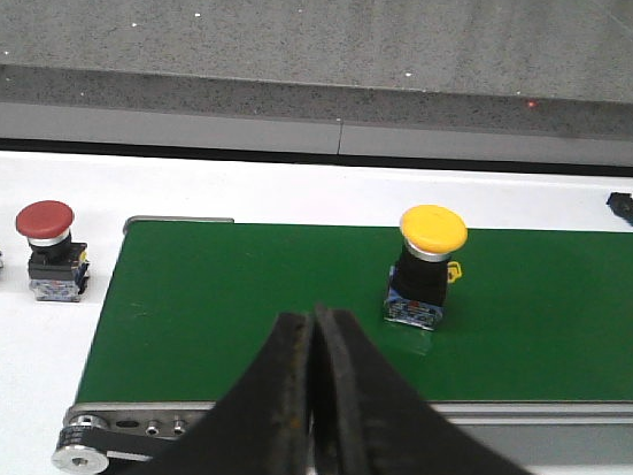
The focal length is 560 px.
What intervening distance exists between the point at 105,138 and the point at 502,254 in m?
0.412

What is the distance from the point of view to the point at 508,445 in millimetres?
379

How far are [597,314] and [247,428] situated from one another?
14.52 inches

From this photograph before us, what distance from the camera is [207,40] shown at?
0.595 metres

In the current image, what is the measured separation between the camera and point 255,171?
59.0 centimetres

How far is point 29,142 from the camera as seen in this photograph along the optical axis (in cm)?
58.5

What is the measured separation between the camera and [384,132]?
59.3cm

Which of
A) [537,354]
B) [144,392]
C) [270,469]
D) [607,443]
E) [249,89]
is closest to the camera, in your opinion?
[270,469]

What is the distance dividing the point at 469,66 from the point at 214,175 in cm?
29.5

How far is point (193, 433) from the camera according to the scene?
72 millimetres

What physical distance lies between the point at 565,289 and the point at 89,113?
0.463 meters

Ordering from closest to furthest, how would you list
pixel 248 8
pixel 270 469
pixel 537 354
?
1. pixel 270 469
2. pixel 537 354
3. pixel 248 8

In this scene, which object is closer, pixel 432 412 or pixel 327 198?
pixel 432 412

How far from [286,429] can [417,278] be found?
275 millimetres

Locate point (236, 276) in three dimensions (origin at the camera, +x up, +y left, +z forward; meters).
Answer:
(-0.026, 0.055, 0.383)

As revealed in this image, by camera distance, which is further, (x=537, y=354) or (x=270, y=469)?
(x=537, y=354)

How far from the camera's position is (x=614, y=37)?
700 millimetres

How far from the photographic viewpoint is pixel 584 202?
0.596 metres

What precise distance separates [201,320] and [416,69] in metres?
0.368

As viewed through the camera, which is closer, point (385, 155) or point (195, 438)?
point (195, 438)

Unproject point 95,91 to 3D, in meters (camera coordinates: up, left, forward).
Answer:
(0.141, 0.214, 0.542)

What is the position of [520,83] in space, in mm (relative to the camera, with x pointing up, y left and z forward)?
(158, -209, 577)

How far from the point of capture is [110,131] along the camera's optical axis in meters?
0.580
